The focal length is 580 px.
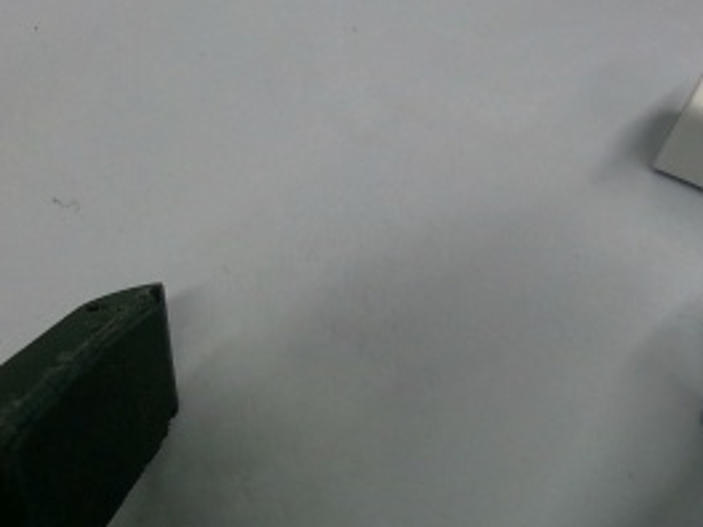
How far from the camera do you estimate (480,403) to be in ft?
0.322

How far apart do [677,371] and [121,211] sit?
4.36 inches

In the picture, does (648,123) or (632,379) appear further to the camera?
(648,123)

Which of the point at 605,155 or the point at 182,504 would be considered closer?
the point at 182,504

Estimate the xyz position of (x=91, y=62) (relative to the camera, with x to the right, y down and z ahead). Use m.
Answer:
(-0.061, -0.047, 0.140)

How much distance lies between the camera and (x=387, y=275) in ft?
0.361

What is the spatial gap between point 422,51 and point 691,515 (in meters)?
0.108

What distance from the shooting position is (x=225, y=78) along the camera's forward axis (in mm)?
135

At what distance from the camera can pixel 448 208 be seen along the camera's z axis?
0.115 metres

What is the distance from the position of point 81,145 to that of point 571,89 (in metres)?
0.109

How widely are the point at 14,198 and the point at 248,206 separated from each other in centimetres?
4.9

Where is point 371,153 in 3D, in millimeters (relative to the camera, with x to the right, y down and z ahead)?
(4, -23, 123)

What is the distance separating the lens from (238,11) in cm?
14.4

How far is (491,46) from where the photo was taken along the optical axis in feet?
0.439

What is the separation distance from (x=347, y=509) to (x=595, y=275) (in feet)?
0.202

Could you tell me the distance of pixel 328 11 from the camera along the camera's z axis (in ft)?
0.466

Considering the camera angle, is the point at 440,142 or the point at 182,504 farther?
the point at 440,142

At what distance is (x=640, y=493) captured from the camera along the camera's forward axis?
90 millimetres

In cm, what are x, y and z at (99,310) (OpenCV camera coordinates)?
(-3.4, 0.6, 8.0)

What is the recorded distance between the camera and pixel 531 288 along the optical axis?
107 mm
